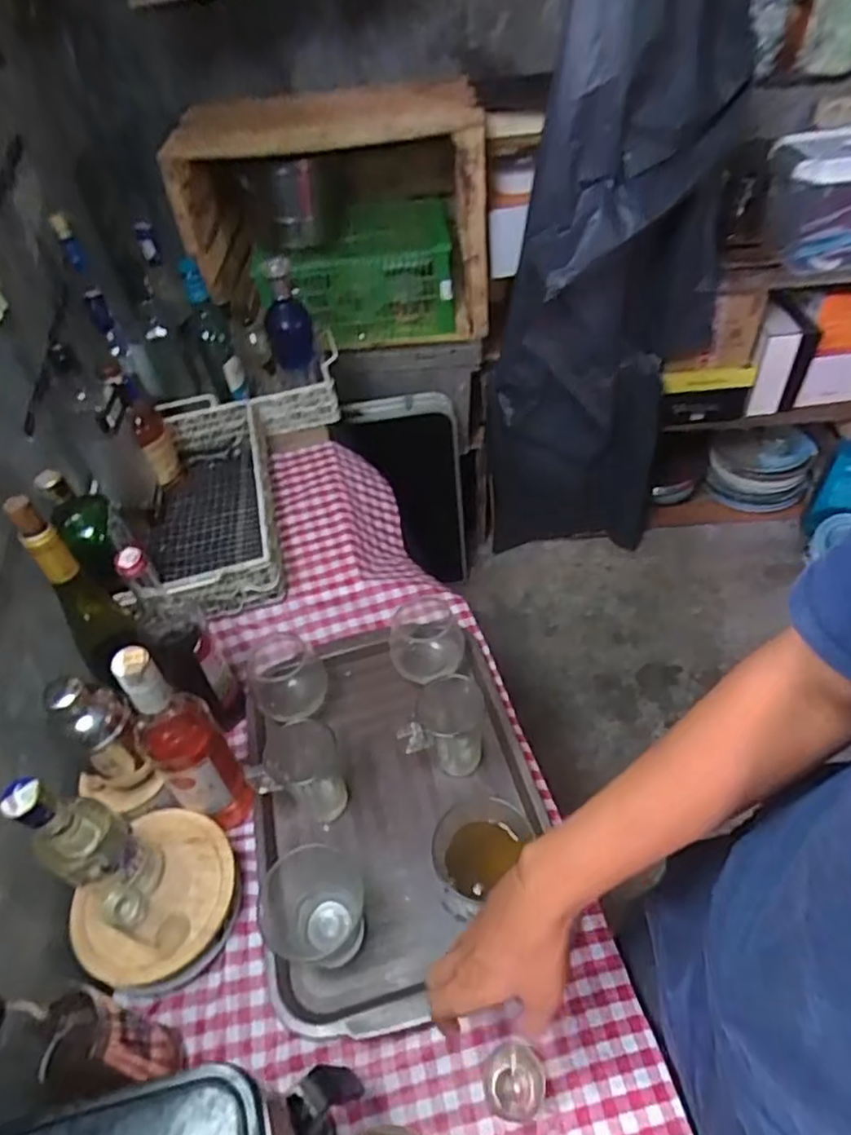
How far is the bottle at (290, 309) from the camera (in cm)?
103.5
